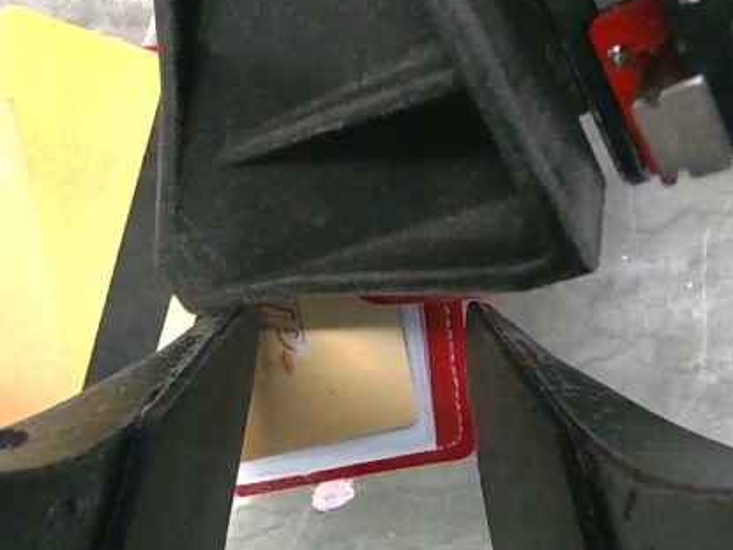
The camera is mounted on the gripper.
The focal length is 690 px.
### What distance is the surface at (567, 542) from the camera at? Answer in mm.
The surface at (567, 542) sits about 78 millimetres away.

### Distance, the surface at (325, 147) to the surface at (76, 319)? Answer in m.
Close to 0.084 metres.

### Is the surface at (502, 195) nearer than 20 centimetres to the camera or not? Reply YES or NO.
YES

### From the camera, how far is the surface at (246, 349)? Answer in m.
Depth: 0.137 metres.

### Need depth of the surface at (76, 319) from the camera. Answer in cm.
Its depth is about 14.5 centimetres.

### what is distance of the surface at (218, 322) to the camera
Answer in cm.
12.8 centimetres, roughly.

